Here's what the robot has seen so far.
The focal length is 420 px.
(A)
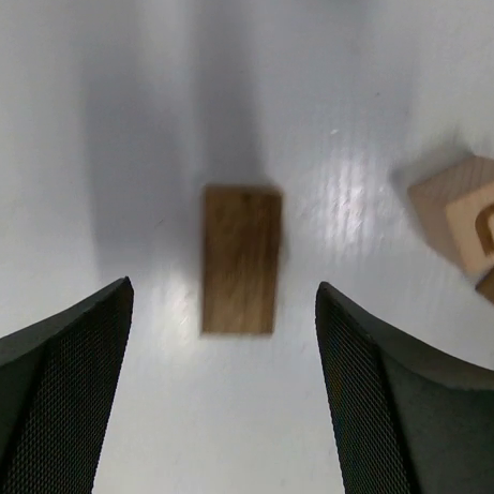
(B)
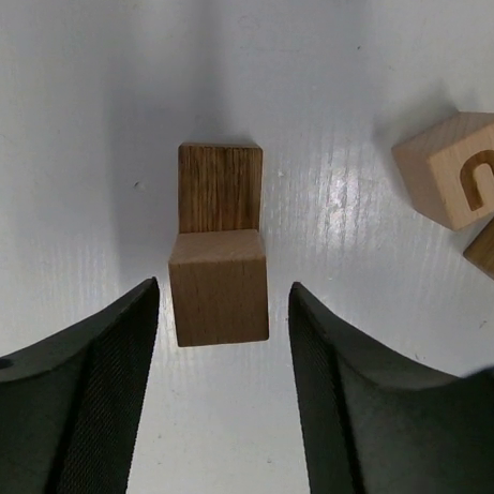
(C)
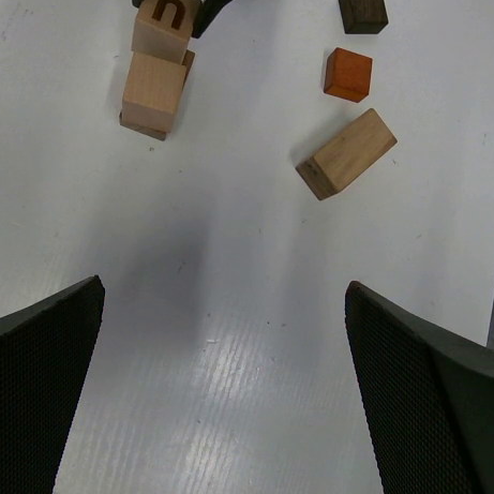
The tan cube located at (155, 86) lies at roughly 22.7 cm from the camera.
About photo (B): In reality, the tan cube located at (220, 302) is 2.9 cm wide.
